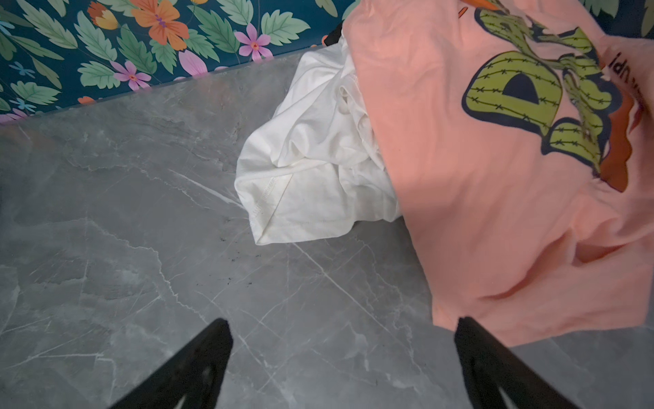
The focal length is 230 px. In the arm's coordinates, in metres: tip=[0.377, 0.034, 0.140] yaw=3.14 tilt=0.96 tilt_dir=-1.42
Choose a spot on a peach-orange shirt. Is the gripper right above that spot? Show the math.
Peach-orange shirt: pixel (478, 212)
Going straight down, the gripper lands at: (369, 326)
Gap right in the image: about 0.095 m
Gap up in the image: about 0.075 m
Image right, in the arm's axes = (cos(yaw), sin(yaw)) = (cos(3.14), sin(3.14)) = (-1.000, 0.002)
Image up, in the arm's axes = (-sin(yaw), cos(yaw)) = (-0.002, -1.000)
Move = gap right * image right + gap up * image up = 0.095 * (-1.000, 0.002) + 0.075 * (-0.002, -1.000) = (-0.095, -0.075) m
Target = tip + move = (0.377, 0.034) + (-0.095, -0.075) = (0.282, -0.041) m
Length of the move = sqrt((-0.095)^2 + (-0.075)^2) = 0.121 m
Lined up (within 0.02 m)? 0.121 >= 0.02, so no
